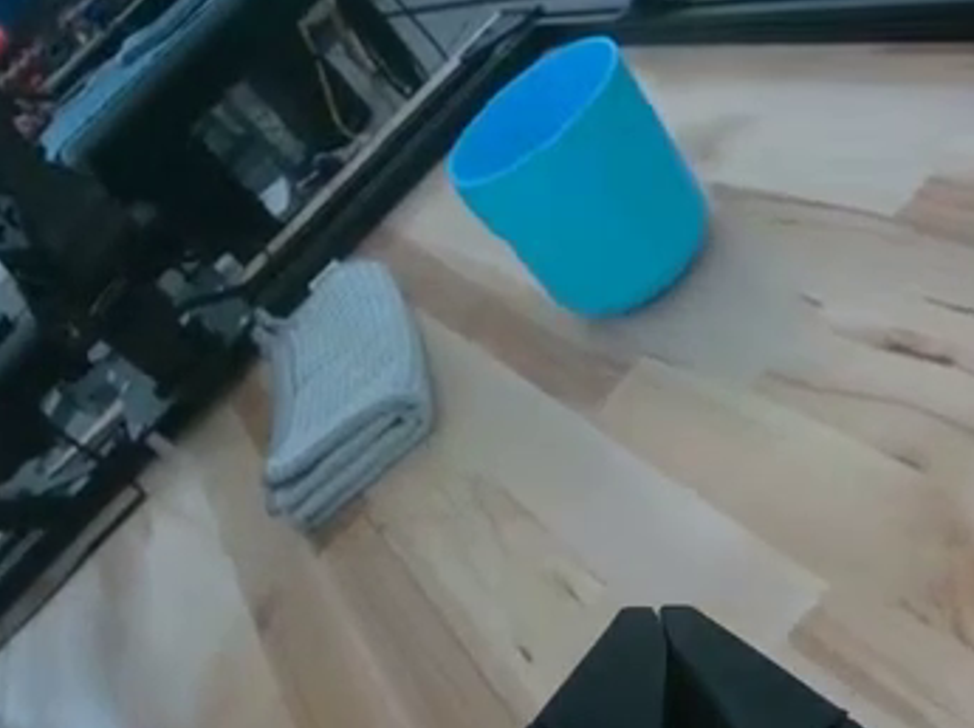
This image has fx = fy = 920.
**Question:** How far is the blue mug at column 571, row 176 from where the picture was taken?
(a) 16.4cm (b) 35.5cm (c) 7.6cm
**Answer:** b

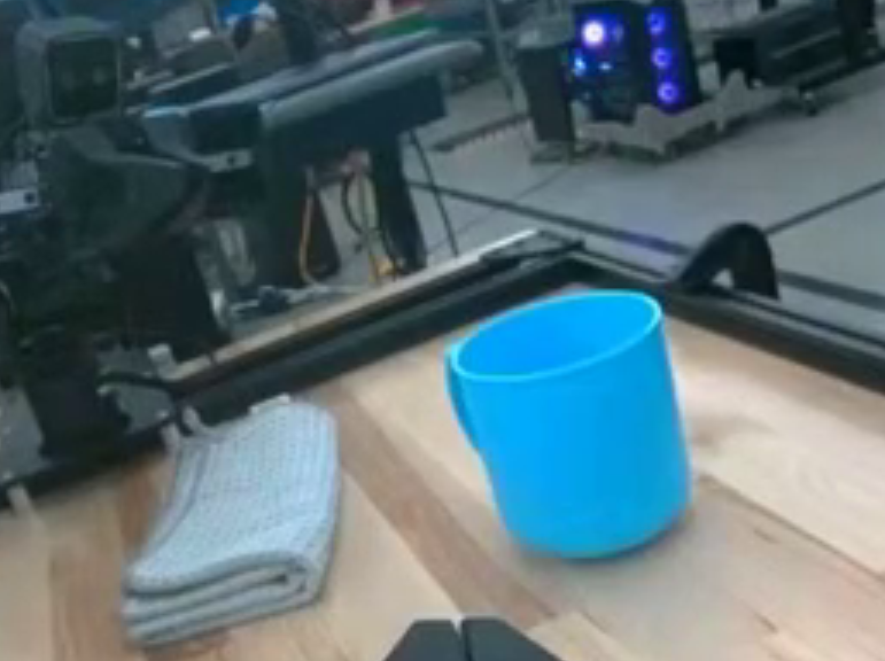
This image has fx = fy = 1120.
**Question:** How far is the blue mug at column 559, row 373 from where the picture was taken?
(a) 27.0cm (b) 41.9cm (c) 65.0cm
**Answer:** b

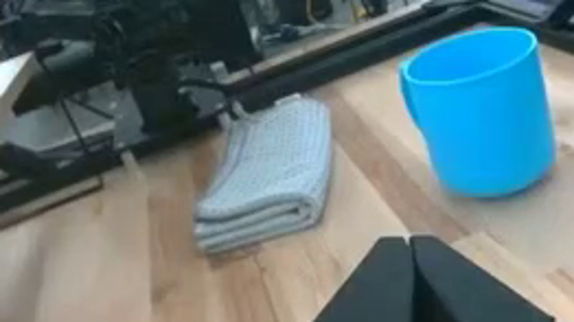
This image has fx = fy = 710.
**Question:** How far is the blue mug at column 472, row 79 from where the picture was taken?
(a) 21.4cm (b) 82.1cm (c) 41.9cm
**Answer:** c

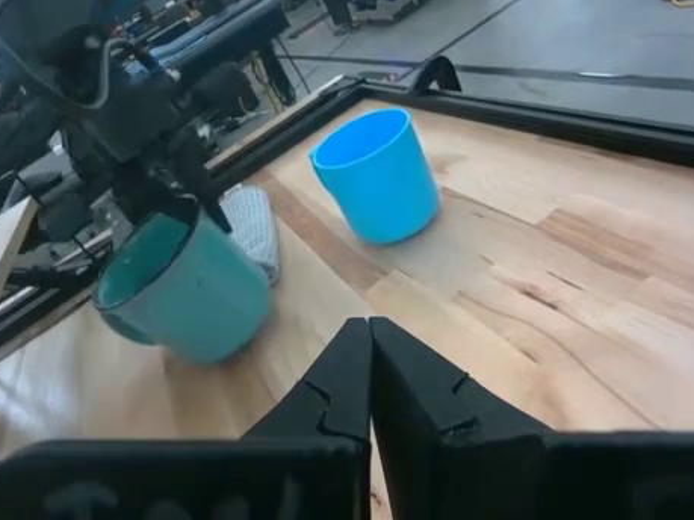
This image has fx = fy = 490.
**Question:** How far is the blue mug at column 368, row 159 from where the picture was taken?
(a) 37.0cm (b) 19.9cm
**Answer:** a

